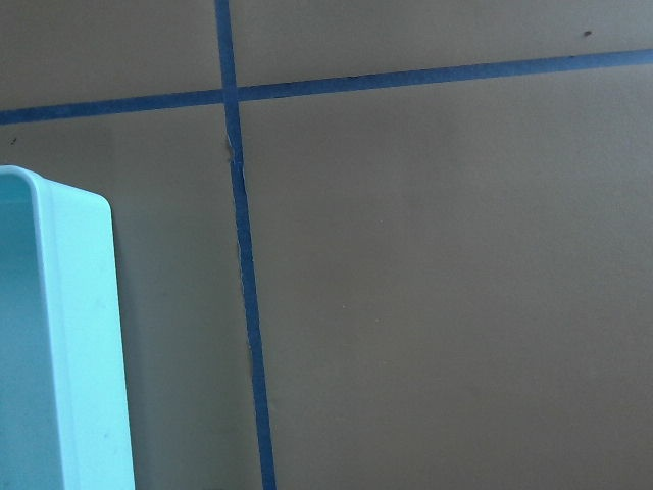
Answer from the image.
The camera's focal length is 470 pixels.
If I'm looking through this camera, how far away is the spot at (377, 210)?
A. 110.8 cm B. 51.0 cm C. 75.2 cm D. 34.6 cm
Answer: D
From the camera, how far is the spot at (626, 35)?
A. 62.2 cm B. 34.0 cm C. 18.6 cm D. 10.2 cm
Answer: B
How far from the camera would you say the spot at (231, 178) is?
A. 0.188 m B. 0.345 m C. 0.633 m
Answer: B
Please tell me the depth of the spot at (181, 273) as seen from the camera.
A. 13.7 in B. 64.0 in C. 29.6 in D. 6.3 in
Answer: A
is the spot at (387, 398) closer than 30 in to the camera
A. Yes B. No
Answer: A
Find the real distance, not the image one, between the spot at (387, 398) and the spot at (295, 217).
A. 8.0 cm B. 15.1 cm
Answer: B
